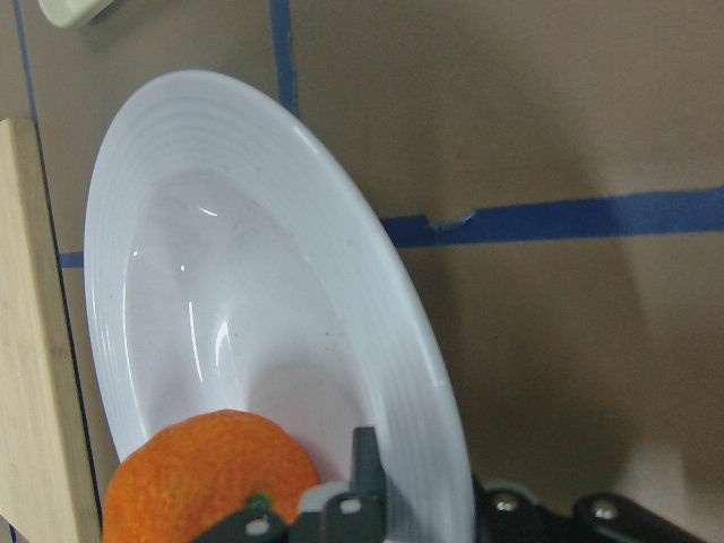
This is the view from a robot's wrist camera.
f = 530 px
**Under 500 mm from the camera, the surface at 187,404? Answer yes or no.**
Yes.

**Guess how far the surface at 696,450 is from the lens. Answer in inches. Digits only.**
4.8

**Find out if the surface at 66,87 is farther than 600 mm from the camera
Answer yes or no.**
No.

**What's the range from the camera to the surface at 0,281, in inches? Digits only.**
15.1

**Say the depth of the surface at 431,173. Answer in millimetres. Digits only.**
154

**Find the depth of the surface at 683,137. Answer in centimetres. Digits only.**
11.5

